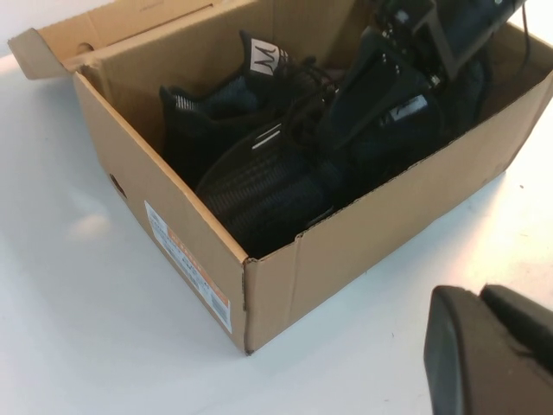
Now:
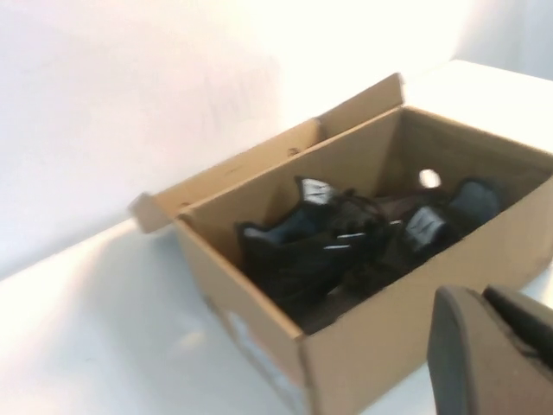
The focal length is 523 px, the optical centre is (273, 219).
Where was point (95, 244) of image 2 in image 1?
out of view
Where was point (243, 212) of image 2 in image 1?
[167, 71]
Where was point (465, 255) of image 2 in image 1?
[442, 164]
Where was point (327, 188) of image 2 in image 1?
[277, 54]
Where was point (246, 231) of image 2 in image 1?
[174, 101]
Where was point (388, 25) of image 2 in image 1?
out of view
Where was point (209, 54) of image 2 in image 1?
out of view
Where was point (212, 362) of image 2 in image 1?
[118, 255]
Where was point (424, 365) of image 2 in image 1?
[366, 276]
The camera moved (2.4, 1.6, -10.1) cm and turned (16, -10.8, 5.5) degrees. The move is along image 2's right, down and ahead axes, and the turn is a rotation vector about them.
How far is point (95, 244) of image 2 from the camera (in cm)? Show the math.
Same point in image 1: out of view, so can't triangulate
Depth by eye ≈ 73.6 cm
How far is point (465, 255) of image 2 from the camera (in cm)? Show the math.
Same point in image 1: (442, 164)
Lens distortion: small
Without the rotation = (442, 164) rotated by (-16, 10.8, -5.5) degrees = (562, 290)
Shift in x = 562 − 465 = 97 px
Pixels from centre = 562 − 273 = 289 px
Depth = (focal length × move right − pixels from centre × move ahead) ÷ shift = (523 × 2.4 − 289 × (-10.1)) ÷ 97 = (1255.2 − (-2918.9)) ÷ 97 = 4174.1 ÷ 97 = 43.0 cm
